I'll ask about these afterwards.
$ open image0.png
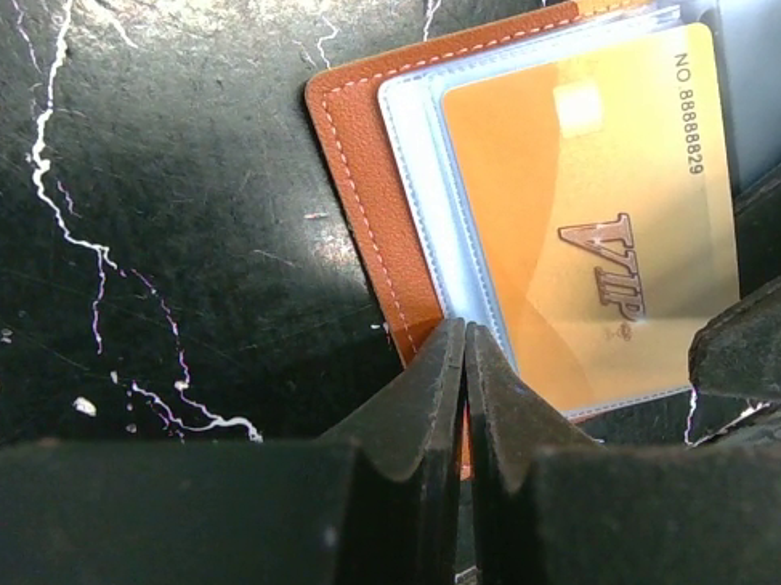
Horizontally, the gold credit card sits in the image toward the right.
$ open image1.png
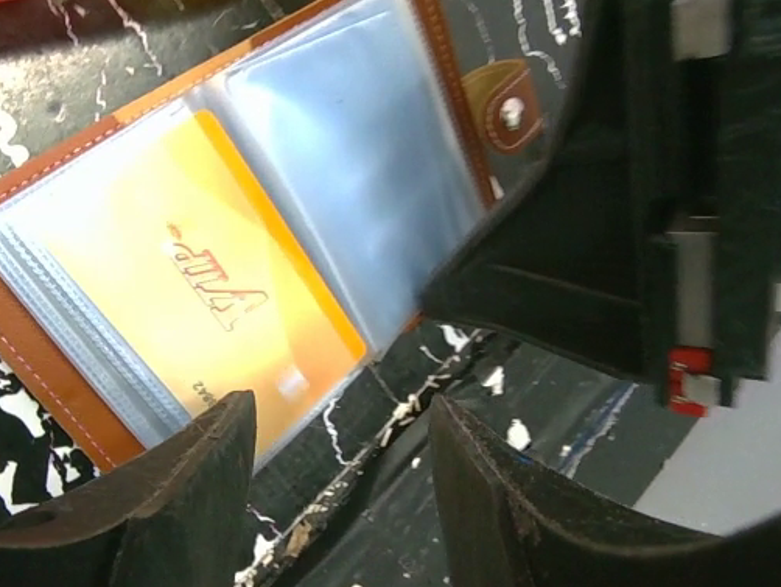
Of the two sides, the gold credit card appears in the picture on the left.
